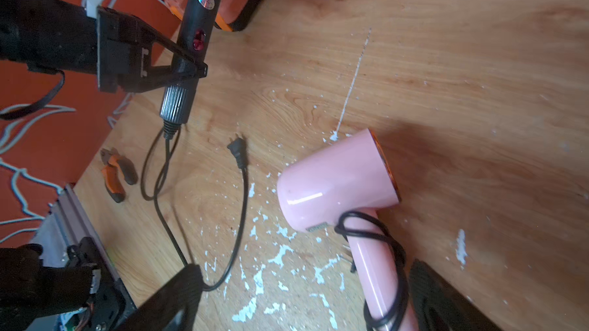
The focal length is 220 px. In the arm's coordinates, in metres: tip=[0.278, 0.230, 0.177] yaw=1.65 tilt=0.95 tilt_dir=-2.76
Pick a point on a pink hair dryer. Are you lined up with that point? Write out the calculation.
Pink hair dryer: at (334, 189)
Spot straight below the gripper: (358, 266)
Offset right in the picture ≈ -0.013 m
Offset up in the picture ≈ 0.059 m
Picture right, in the arm's axes = (cos(yaw), sin(yaw)) = (cos(1.65), sin(1.65)) = (-0.079, 0.997)
Picture up, in the arm's axes = (-sin(yaw), cos(yaw)) = (-0.997, -0.079)
Move = offset right × picture right + offset up × picture up = -0.013 × (-0.079, 0.997) + 0.059 × (-0.997, -0.079) = (-0.058, -0.018) m
New position = tip + move = (0.278, 0.230) + (-0.058, -0.018) = (0.220, 0.212) m
Distance to move = √((-0.058)² + (-0.018)²) = 0.061 m
Lined up (within 0.02 m)? 0.061 ≥ 0.02, so no
